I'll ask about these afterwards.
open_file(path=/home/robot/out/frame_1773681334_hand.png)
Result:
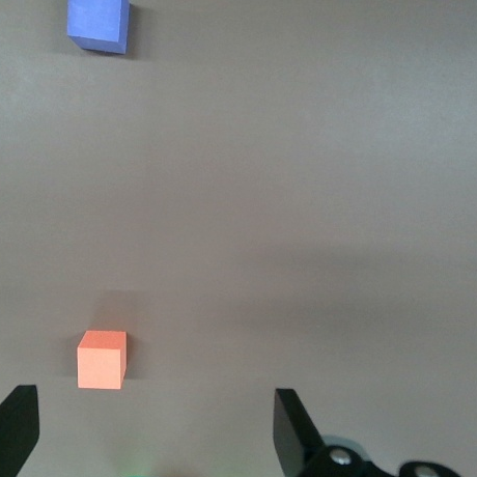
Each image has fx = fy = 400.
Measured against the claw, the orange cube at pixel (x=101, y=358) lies left.
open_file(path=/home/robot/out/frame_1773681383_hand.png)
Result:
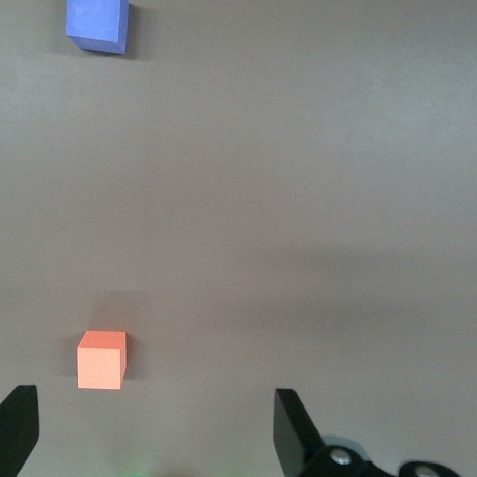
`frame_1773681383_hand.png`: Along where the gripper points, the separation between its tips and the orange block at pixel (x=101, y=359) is thirty-nine centimetres.
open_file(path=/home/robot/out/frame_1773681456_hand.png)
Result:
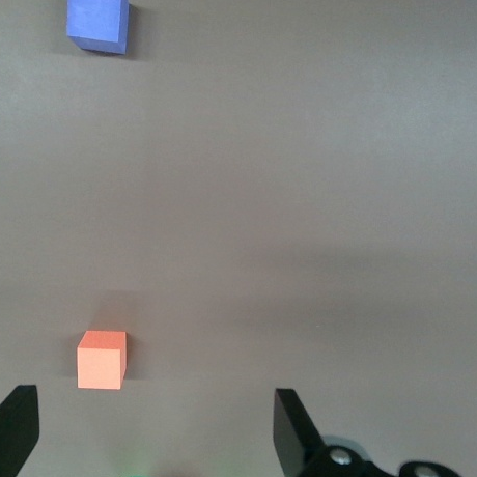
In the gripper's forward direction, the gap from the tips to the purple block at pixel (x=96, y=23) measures thirty-three centimetres.
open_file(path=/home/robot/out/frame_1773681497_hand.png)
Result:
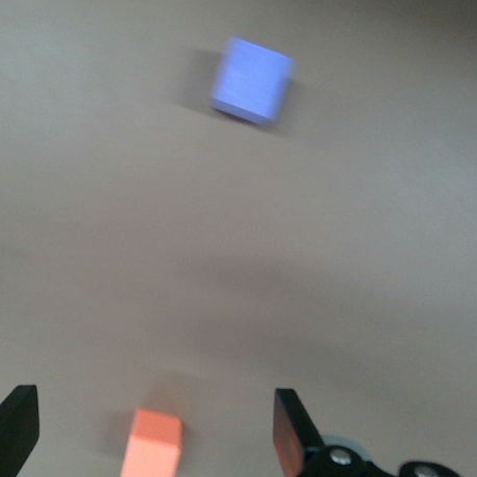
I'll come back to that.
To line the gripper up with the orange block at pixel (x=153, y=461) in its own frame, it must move twenty-four centimetres down.
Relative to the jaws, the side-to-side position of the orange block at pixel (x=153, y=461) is three centimetres left.
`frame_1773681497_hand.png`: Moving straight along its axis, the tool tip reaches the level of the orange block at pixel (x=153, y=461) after thirty centimetres.
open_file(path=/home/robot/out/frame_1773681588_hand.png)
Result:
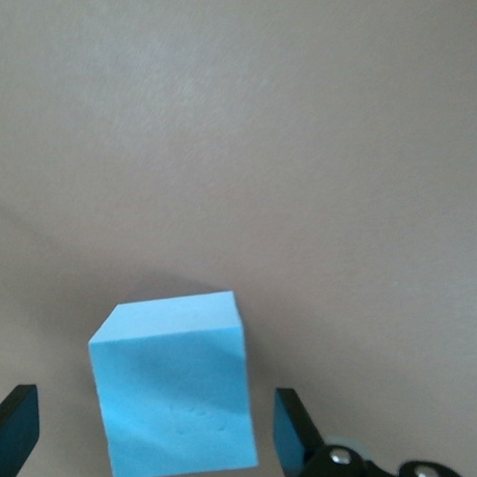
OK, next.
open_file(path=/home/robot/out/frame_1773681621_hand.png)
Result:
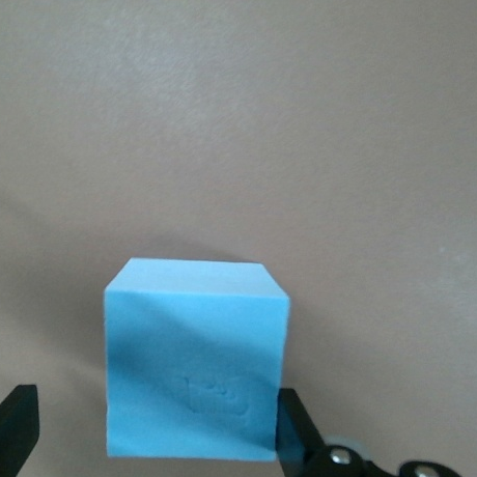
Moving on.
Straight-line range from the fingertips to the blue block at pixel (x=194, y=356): four centimetres.
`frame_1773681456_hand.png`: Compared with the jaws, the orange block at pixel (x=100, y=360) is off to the left.
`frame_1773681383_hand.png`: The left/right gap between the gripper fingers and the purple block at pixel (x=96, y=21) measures nine centimetres left.
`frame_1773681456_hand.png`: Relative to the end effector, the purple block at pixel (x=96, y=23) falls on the left.
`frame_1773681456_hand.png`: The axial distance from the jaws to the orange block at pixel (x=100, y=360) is thirty-nine centimetres.
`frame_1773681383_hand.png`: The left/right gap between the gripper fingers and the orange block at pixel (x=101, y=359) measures ten centimetres left.
